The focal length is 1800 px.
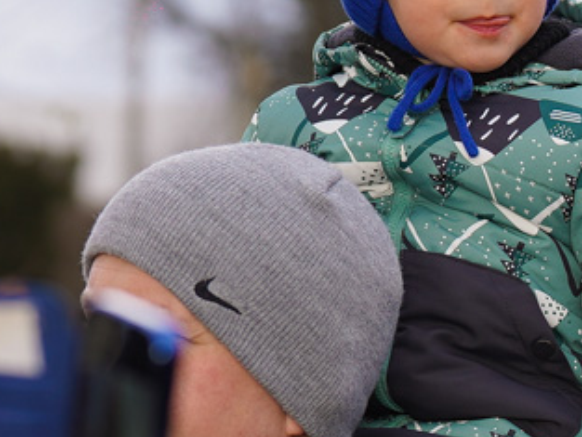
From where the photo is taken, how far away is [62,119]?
79.9 ft

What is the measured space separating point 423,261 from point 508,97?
27 centimetres

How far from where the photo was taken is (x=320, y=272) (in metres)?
2.07

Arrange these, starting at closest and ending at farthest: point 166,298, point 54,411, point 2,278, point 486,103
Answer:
point 54,411, point 166,298, point 486,103, point 2,278

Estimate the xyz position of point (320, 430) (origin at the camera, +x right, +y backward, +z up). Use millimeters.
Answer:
(35, -2108, -246)

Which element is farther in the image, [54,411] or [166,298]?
[166,298]

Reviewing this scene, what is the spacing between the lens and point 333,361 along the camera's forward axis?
2081mm

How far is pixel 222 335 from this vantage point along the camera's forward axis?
2035mm

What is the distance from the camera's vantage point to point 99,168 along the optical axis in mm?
29308

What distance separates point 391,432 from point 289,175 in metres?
0.35

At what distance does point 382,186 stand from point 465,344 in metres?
0.29

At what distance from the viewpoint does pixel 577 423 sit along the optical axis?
7.32ft

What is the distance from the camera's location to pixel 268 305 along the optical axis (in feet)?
6.70

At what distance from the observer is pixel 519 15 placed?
2.46m

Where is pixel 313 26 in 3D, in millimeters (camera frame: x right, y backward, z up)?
(159, -12929, 1378)

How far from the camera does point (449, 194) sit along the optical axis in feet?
7.72

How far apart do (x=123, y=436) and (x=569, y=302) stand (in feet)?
3.44

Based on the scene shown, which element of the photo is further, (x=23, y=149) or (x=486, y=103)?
(x=23, y=149)

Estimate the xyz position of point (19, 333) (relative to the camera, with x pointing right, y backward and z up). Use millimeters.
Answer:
(-191, -1300, -81)

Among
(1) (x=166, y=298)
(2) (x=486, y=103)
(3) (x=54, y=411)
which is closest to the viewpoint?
(3) (x=54, y=411)

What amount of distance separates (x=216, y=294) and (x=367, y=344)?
205 mm

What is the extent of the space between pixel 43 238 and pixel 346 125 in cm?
2123
